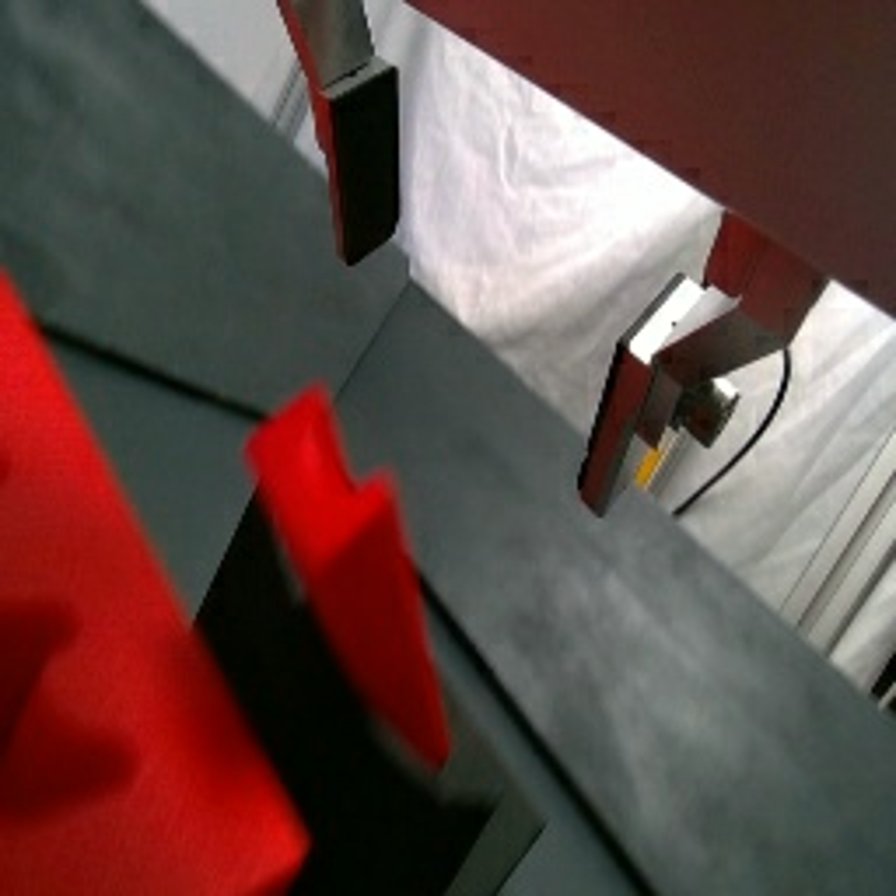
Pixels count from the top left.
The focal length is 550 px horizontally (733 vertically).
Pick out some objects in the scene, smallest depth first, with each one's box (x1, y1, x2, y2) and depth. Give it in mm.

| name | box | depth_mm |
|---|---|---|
| red plastic part | [0, 276, 308, 896] | 115 |
| red plastic part | [248, 388, 452, 766] | 127 |
| black block | [196, 500, 539, 896] | 157 |

